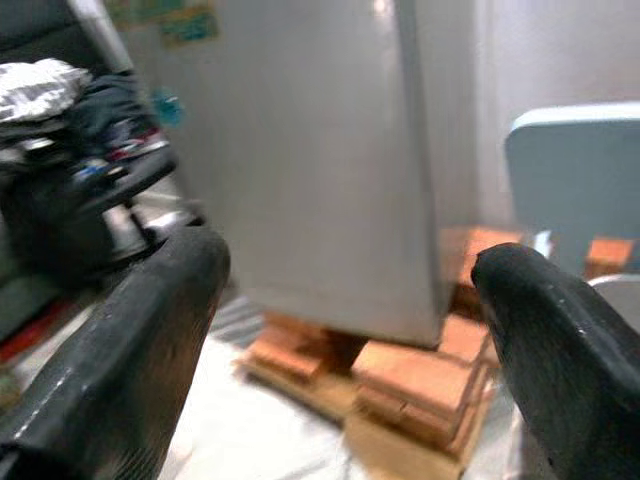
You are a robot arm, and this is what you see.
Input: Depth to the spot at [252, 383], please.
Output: 101.6 cm
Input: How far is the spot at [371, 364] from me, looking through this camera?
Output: 74.9 cm
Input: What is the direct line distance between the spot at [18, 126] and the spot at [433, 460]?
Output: 135.8 cm
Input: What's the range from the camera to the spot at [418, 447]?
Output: 71.3 cm
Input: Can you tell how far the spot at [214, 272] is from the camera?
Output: 9.0 cm
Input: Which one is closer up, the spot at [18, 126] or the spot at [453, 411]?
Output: the spot at [453, 411]
